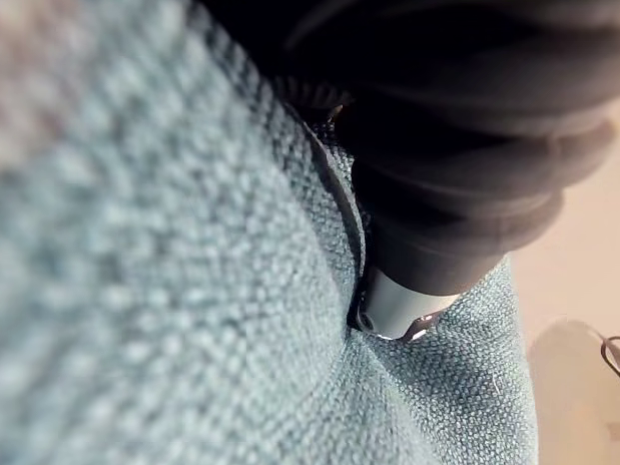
What is the depth value of point (226, 319)? Report lengths in millimetres. Just the number.
Answer: 57
please estimate depth for point (153, 179)
Report lengths in millimetres. Just the number.
Answer: 53
For the log: distance between point (520, 240) and point (90, 21)? Report lengths in millimetres. Just the number.
Answer: 87
Depth difference? point (525, 403) vs. point (520, 240). Report lengths in millimetres. Just the number.
Answer: 32
Next: point (450, 434) or point (64, 414), which is closer to the camera?
Answer: point (64, 414)
What is the depth value of point (90, 21)? Report lengths in millimetres. Just the number.
Answer: 43
Measure point (450, 434) to point (525, 403), straight line. Report lengths in millimetres. Just the number.
Answer: 31
